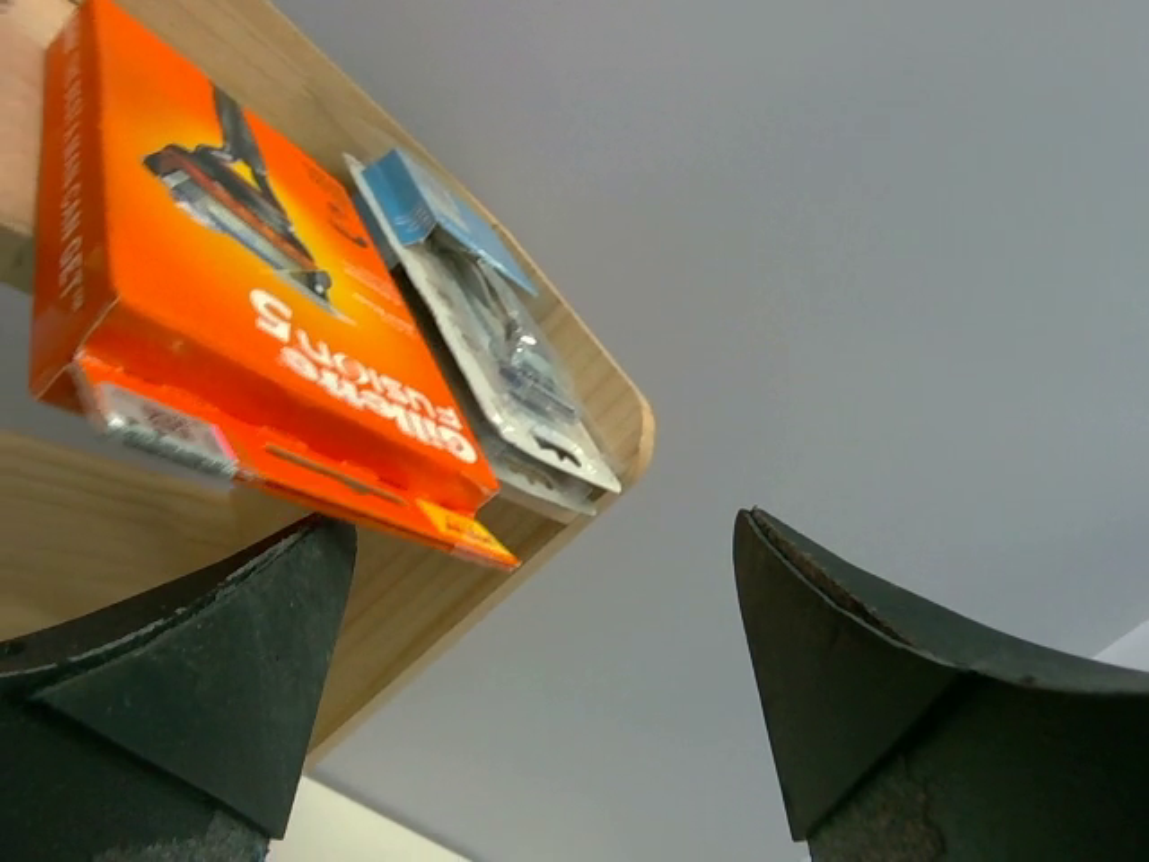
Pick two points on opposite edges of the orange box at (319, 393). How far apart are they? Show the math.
Physical size ≈ 12.5 cm
Edges: (41, 172), (473, 516)
Apparent size = √((473 - 41)² + (516 - 172)²) = 552 px
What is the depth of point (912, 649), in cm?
7.5
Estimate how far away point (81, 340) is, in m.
0.11
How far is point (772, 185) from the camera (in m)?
0.48
